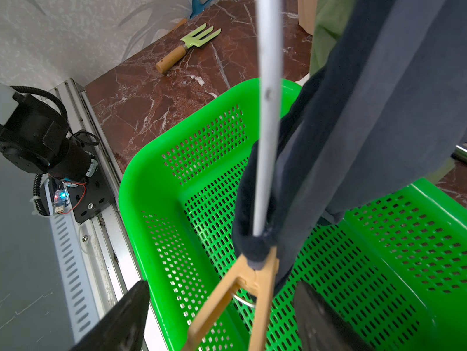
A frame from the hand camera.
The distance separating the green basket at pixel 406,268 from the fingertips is 247 mm.
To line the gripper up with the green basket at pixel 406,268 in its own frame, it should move 208 mm right and 96 mm down.
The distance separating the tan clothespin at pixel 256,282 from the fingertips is 18 mm.
